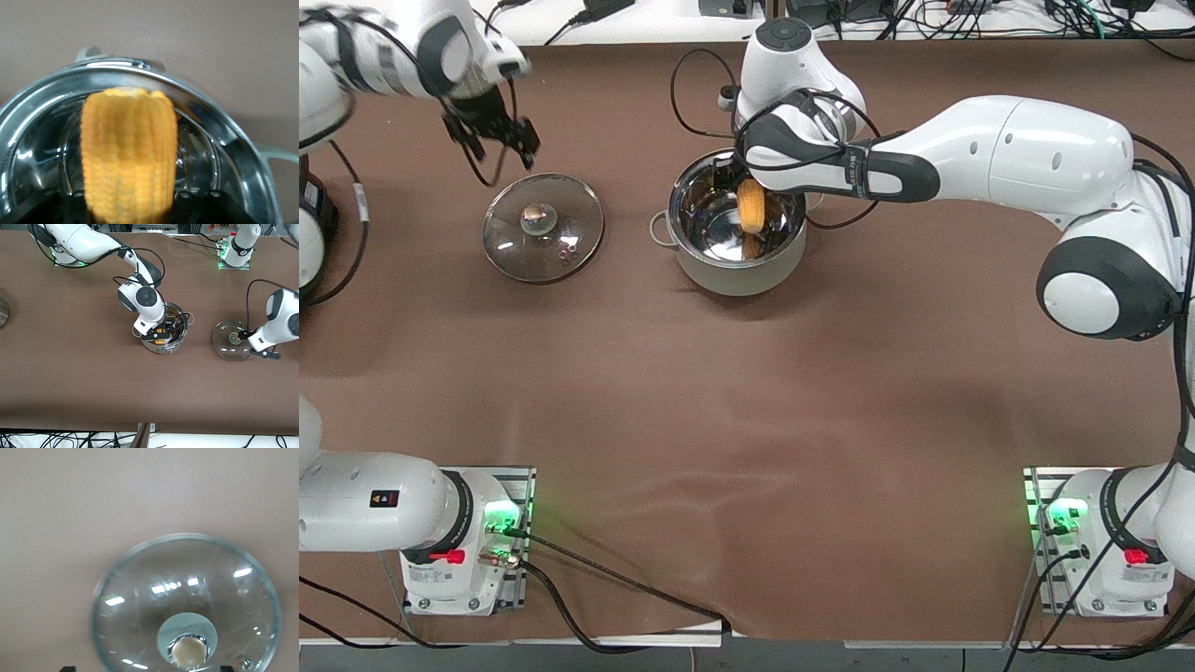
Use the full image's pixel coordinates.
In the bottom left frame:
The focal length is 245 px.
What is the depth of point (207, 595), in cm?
30.6
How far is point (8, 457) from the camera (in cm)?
27.2
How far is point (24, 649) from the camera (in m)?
0.327
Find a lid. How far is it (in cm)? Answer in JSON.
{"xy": [149, 615], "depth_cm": 31.2}
